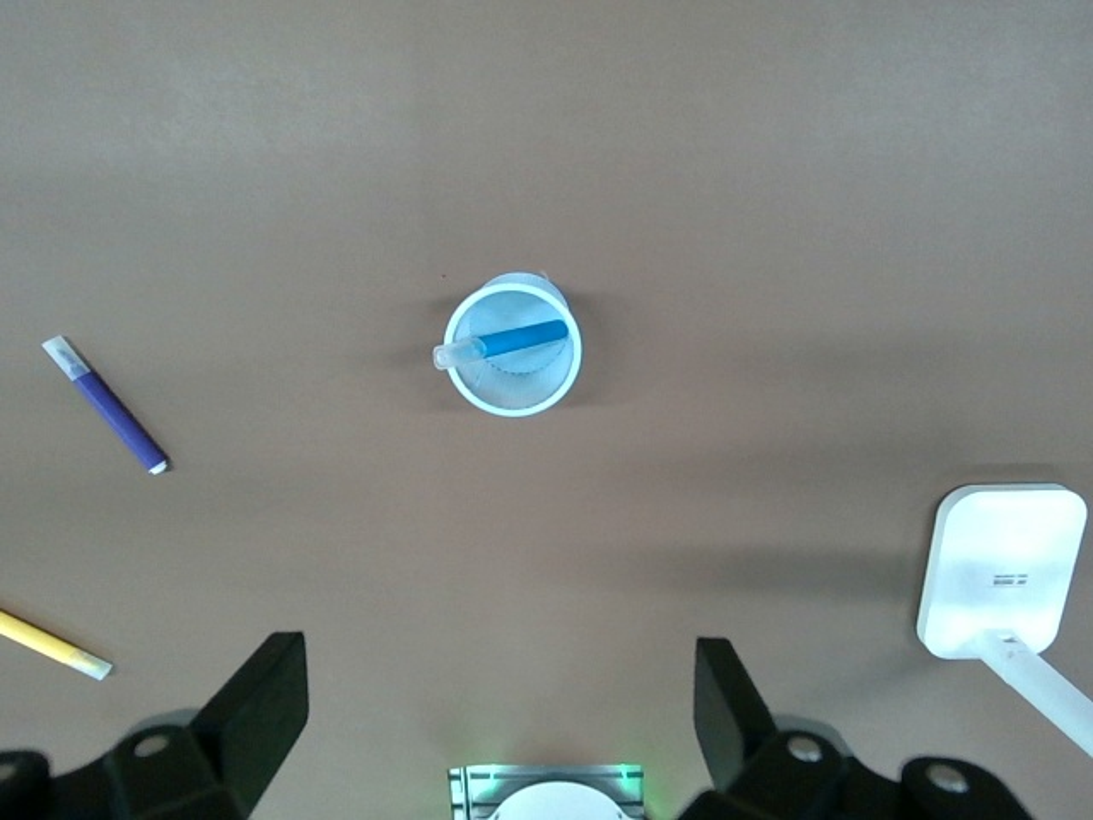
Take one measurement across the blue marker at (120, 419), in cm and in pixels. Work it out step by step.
Actual size ≈ 13.4 cm
Opposite edges: (51, 339), (163, 470)
Size in the image = √((163 − 51)² + (470 − 339)²) = 172 px
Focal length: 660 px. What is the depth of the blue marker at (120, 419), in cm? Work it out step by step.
Distance = focal length × actual size / size in the image = 660 × 13.4 / 172 = 51.4 cm
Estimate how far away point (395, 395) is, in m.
0.544
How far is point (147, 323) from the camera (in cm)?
52.6
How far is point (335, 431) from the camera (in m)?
0.554
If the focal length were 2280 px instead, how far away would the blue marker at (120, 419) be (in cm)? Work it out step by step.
Distance = focal length × actual size / size in the image = 2280 × 13.4 / 172 = 177.6 cm
